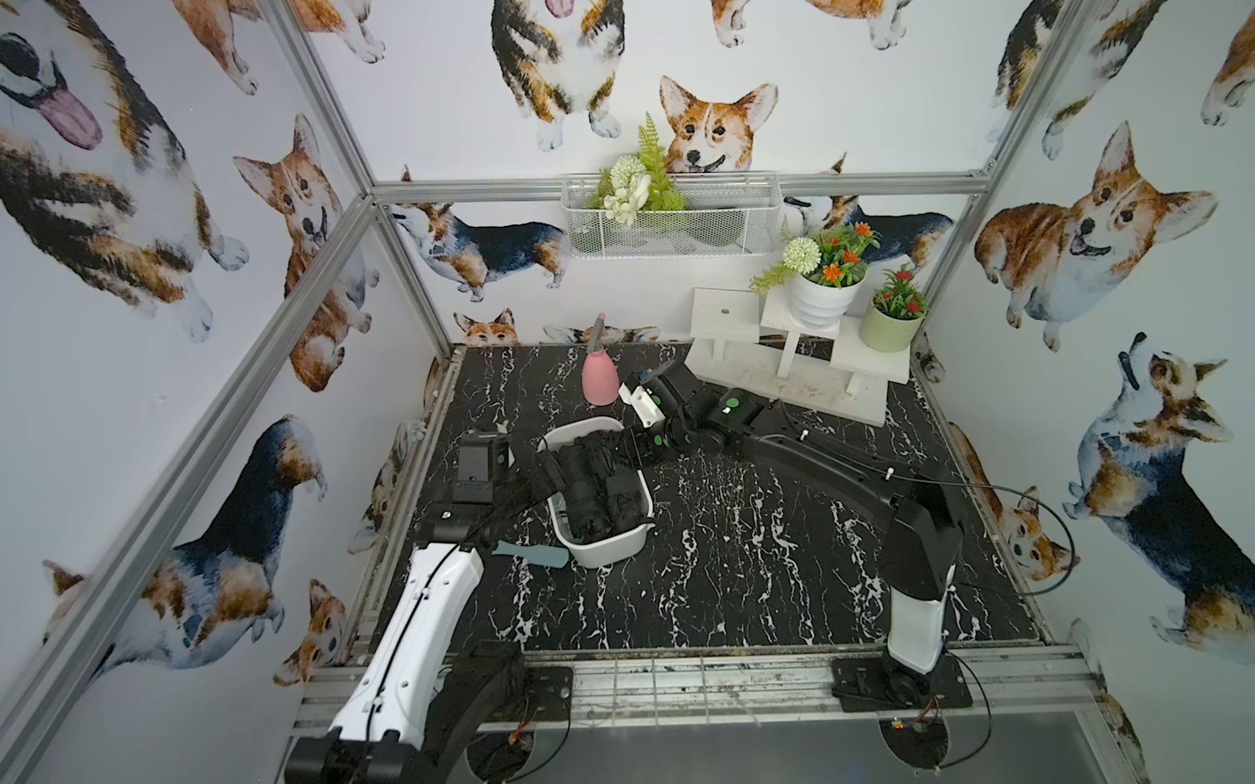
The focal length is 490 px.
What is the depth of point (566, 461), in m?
0.83
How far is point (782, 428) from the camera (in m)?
0.57
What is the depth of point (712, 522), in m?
0.94
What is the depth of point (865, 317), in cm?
99.3
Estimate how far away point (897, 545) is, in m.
0.48
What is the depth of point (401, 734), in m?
0.40
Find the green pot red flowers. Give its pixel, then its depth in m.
(891, 319), 0.942 m
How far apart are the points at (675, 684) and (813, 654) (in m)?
0.23
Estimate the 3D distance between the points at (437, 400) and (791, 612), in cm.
90.4
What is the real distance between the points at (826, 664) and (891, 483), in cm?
45.8
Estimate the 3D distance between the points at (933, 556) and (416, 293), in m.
1.10
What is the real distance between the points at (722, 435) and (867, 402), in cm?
65.7
